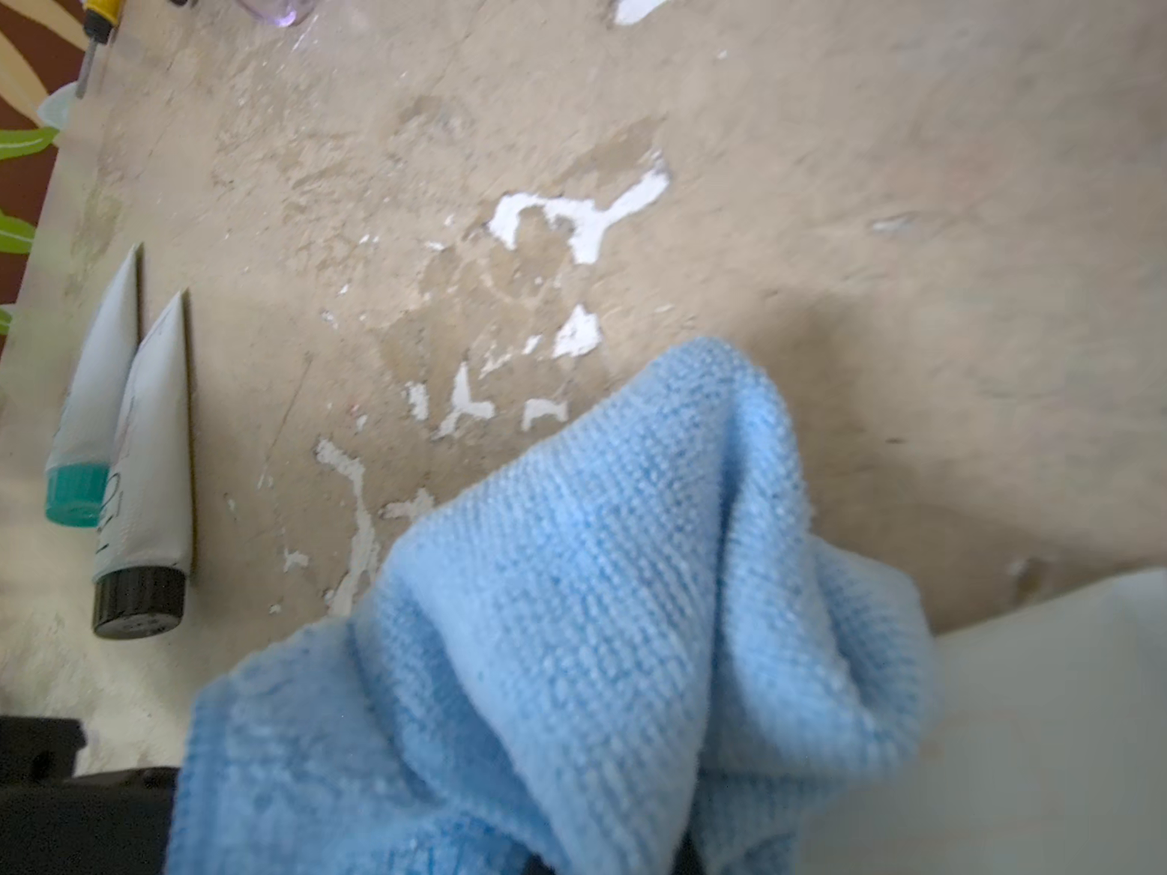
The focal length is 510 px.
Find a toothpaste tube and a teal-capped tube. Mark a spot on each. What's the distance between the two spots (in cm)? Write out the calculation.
Toothpaste tube: at (151, 468), depth ≈ 22.3 cm
Teal-capped tube: at (98, 404), depth ≈ 25.5 cm
Difference in the image plane ≈ 6.3 cm
Depth difference = 25.5 - 22.3 = 3.2 cm
Total distance = √(difference in the image plane² + depth difference²) = √(6.3² + 3.2²) = 7.1 cm
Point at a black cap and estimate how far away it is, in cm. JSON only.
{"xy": [139, 603], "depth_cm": 19.8}
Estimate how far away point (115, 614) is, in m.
0.20
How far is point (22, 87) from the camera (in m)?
0.44
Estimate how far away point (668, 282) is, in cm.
13.2
